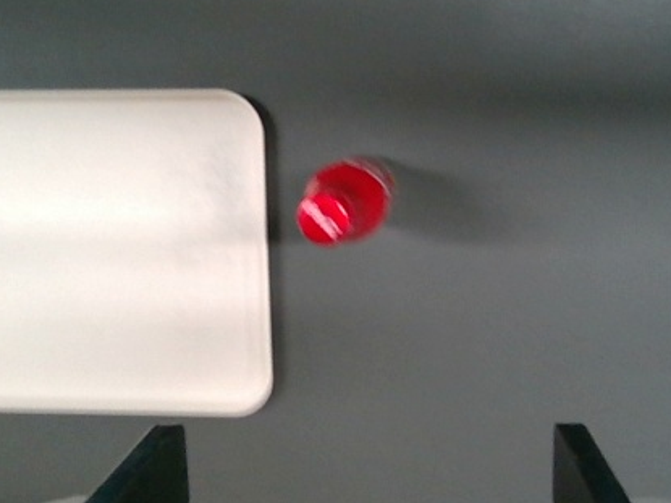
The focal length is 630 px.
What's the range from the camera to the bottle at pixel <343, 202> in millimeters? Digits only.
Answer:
321
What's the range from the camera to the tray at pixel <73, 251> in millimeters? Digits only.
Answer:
530
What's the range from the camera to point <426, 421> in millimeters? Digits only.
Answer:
515
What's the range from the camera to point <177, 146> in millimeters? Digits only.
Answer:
503
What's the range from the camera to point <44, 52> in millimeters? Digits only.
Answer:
505
